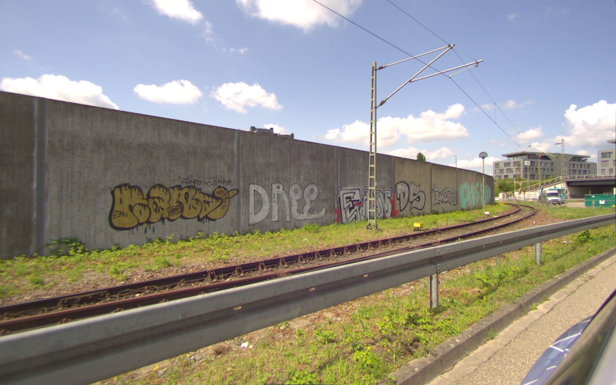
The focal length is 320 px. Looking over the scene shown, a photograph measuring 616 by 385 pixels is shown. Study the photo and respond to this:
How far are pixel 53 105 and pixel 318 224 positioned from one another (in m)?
10.2

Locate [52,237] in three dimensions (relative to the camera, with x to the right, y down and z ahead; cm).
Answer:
(-670, 126, 849)

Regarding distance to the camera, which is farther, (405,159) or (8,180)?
(405,159)

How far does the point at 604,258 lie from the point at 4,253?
14.0 meters

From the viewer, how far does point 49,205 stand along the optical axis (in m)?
8.46

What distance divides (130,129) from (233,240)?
480 centimetres

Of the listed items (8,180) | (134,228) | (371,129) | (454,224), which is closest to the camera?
(8,180)

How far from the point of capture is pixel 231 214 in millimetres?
12223

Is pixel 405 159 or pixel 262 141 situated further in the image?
pixel 405 159

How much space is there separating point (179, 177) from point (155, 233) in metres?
1.93

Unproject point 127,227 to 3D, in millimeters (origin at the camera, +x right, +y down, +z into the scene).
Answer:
(-5372, 1147, 9701)

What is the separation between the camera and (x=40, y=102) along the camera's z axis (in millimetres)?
8339

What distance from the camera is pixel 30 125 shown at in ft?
26.9

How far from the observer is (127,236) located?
974cm

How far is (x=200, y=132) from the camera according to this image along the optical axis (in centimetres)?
1145

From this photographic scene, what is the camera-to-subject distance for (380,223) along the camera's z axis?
57.0 ft

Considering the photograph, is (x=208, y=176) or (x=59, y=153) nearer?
(x=59, y=153)

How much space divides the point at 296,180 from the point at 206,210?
462 centimetres

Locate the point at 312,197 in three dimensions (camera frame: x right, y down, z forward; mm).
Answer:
(399, 413, 15290)

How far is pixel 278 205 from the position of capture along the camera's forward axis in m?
13.9

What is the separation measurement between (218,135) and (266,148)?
7.40 feet

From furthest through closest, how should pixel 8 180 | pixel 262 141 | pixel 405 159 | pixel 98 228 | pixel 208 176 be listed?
pixel 405 159 > pixel 262 141 > pixel 208 176 > pixel 98 228 > pixel 8 180

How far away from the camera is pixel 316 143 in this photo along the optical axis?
51.1ft
